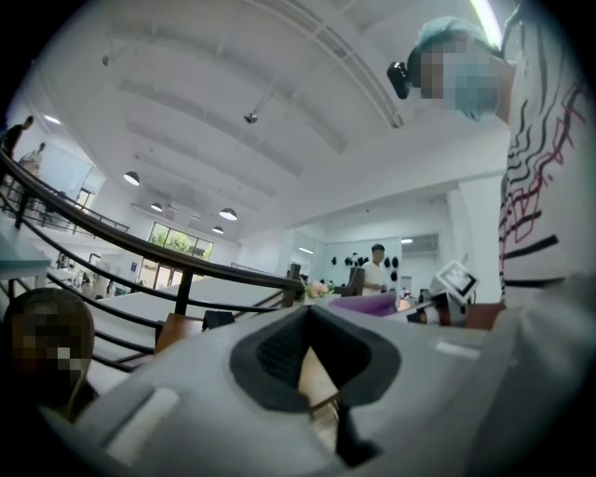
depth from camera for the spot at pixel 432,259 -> The photo places the spot at pixel 432,259 at a depth of 3.55 meters.
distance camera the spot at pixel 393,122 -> From where the picture was taken, the spot at pixel 393,122 is about 1.99 meters away.
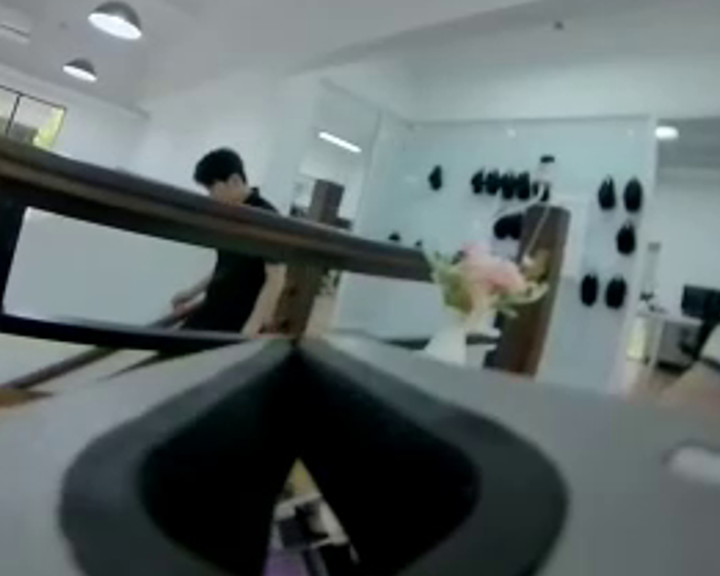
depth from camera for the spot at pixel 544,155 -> The photo places the spot at pixel 544,155 at a depth of 4.36 meters.
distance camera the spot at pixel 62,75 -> From where the picture was taken, the spot at pixel 62,75 is about 4.37 meters away.
